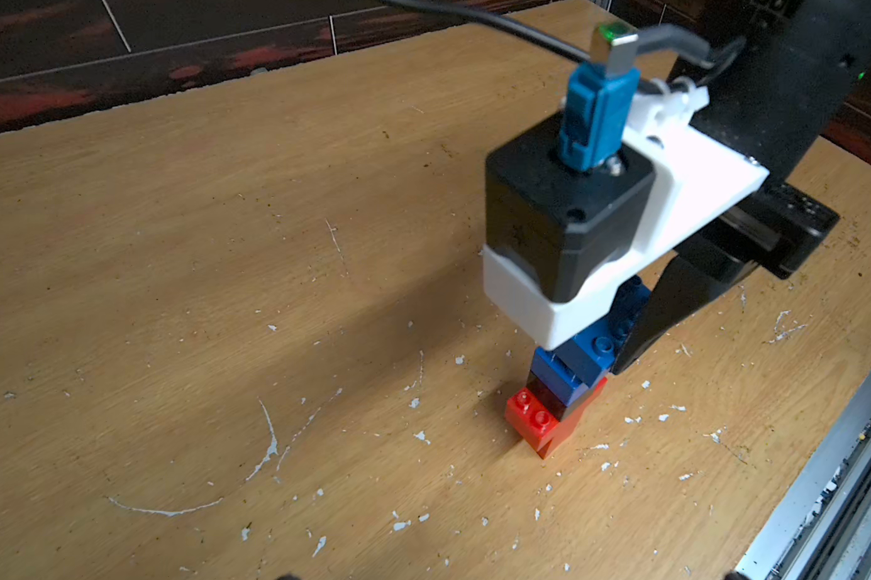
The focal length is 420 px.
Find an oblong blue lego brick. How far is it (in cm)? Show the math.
Position in the image: (560, 379)
Endpoints: (534, 355), (579, 398)
Span in the image = √((579 - 534)² + (398 - 355)²) = 62 px
Actual span ≈ 3.3 cm
Distance = focal length × actual span / span in the image = 420 × 3.3 / 62 = 22.4 cm
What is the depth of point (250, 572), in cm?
24.8
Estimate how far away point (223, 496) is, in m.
0.267
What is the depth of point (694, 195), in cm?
12.4
